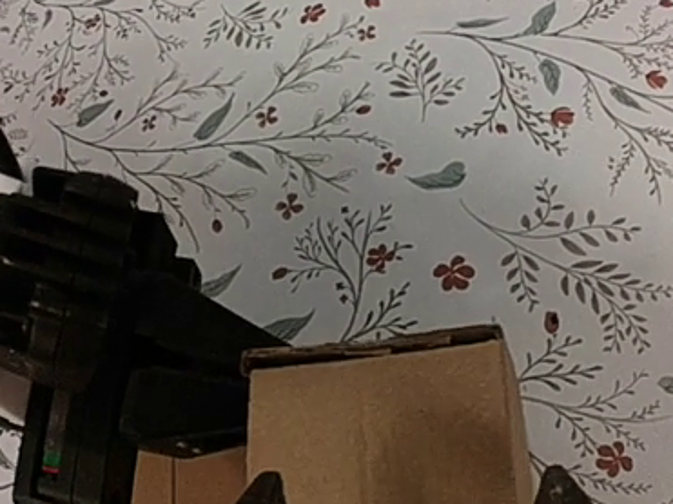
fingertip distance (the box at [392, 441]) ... 3 cm
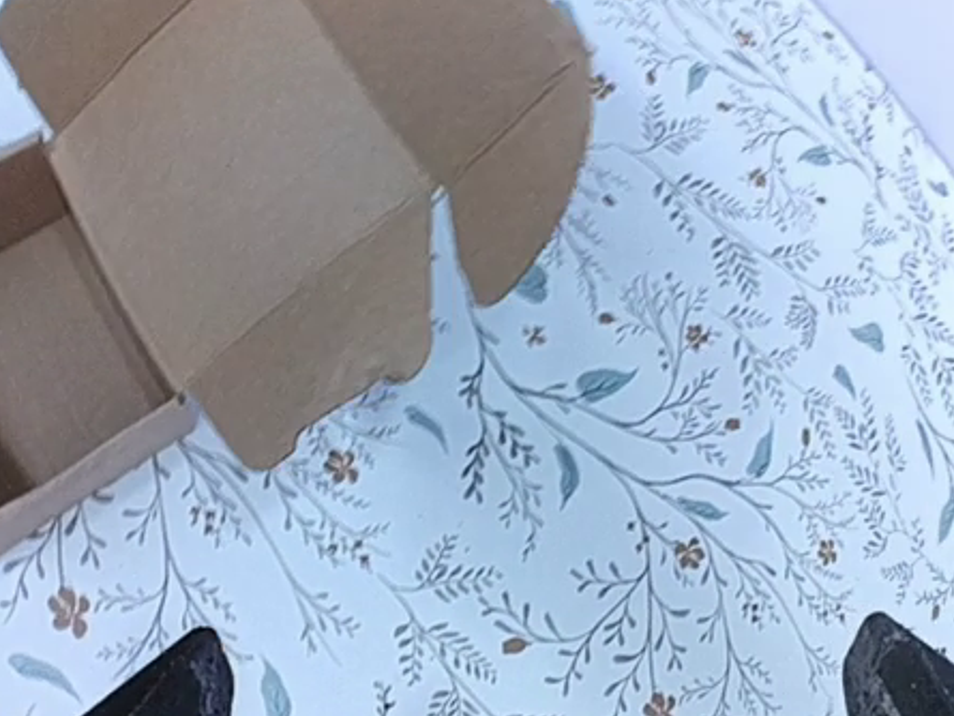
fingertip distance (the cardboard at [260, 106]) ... 17 cm
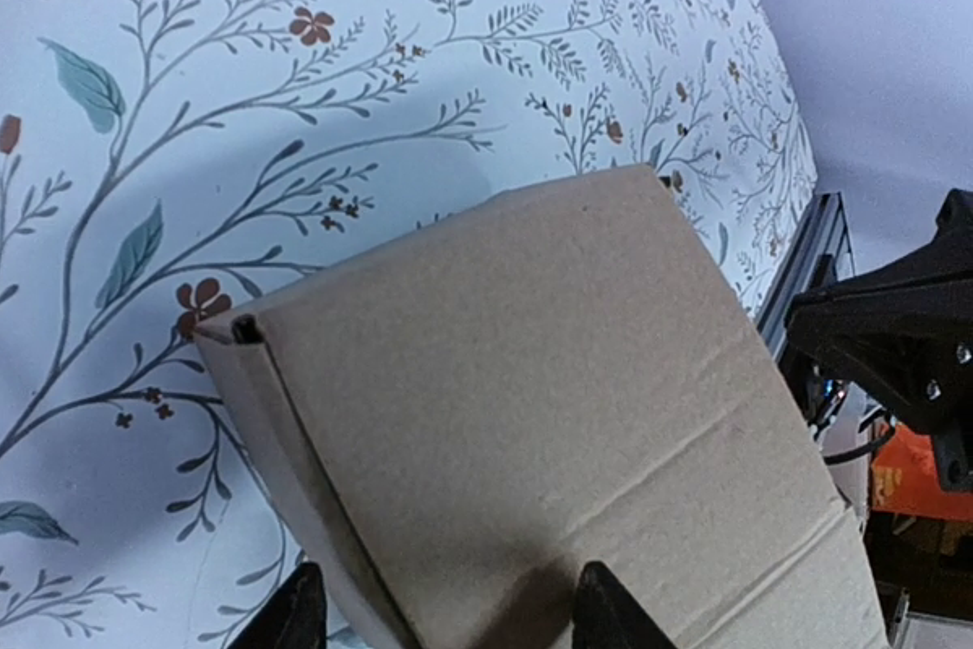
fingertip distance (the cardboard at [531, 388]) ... 4 cm
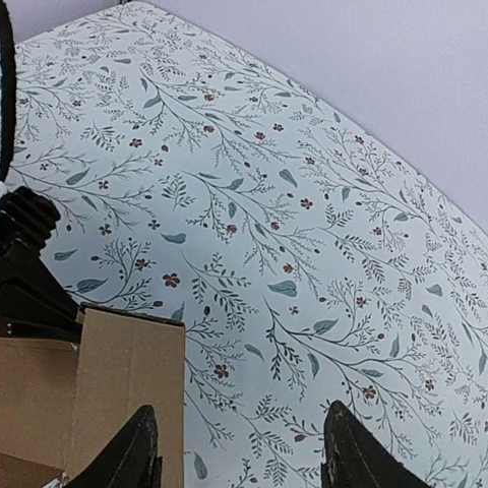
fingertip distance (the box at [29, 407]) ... 22 cm
